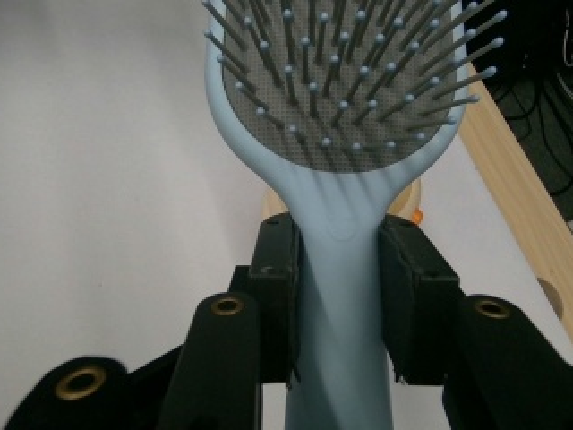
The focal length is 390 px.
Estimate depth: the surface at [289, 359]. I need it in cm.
7.4 centimeters
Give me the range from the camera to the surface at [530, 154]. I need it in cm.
135.4 centimeters
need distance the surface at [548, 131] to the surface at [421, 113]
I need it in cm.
164.3 centimeters
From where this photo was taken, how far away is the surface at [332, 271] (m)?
0.090 meters
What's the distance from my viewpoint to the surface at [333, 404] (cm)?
8.1 centimeters
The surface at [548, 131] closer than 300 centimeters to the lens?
yes
